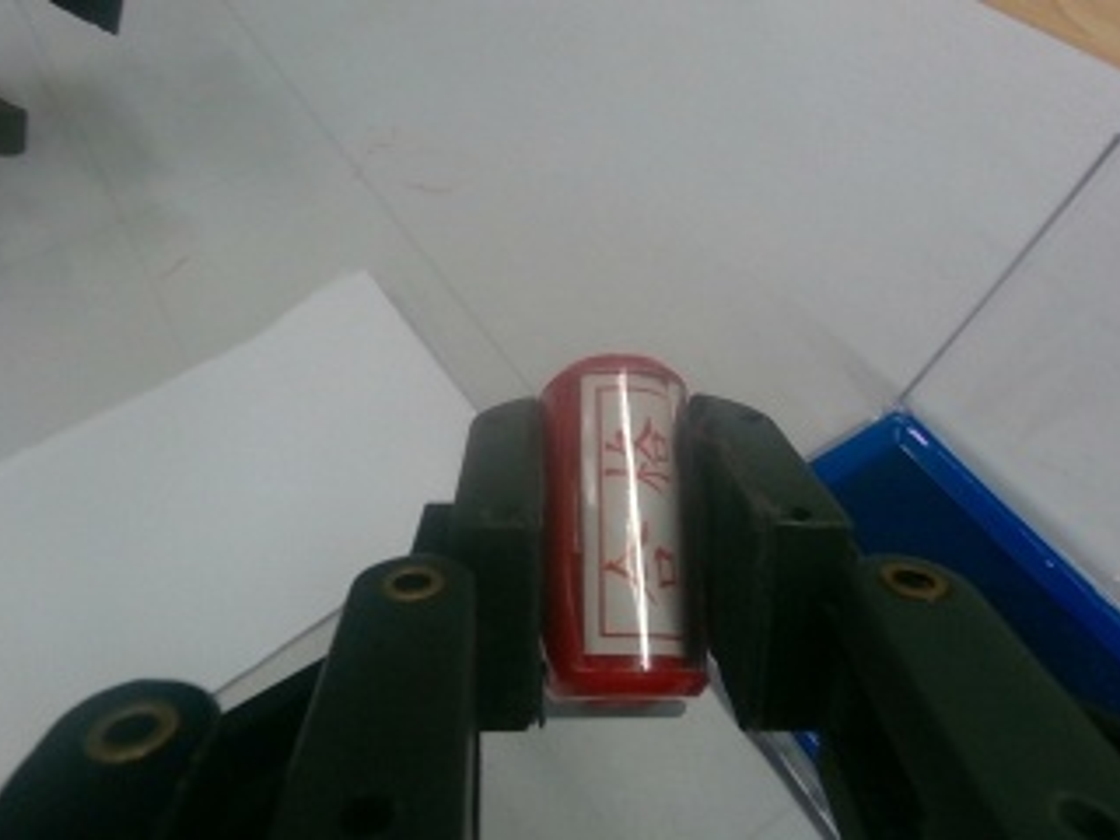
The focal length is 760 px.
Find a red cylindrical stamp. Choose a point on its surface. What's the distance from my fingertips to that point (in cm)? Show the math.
Where the fingertips would meet: at (608, 463), depth ≈ 11.2 cm
Red cylindrical stamp: at (624, 638), depth ≈ 8.4 cm
Forward = object depth - fingertip depth = 8.4 - 11.2 = -2.8 cm
Right of the fingertips ≈ 0.0 cm
Down from the fingertips ≈ 1.8 cm
Straight-line distance = sqrt(forward^2 + right^2 + down^2) = sqrt((-2.8)^2 + 0.0^2 + 1.8^2) = 3.3 cm
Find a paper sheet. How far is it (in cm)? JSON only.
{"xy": [145, 551], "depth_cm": 21.8}
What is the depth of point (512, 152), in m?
0.317
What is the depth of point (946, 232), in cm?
27.6
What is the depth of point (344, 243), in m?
0.291
